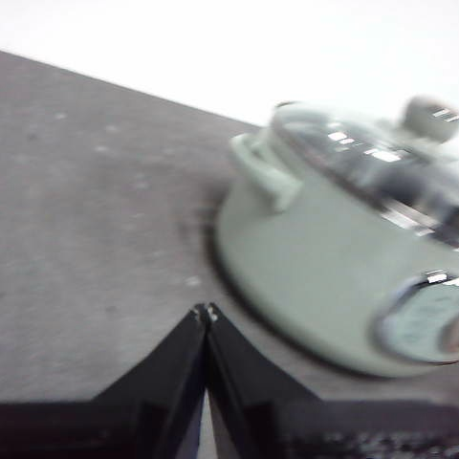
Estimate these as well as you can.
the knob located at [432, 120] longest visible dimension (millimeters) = 41
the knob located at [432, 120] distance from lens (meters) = 0.33
